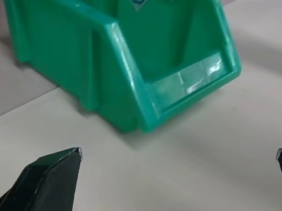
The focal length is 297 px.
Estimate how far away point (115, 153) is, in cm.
19.3
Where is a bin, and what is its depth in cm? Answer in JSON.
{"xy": [113, 46], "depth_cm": 15.8}
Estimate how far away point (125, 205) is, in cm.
16.5
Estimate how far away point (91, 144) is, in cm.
19.5
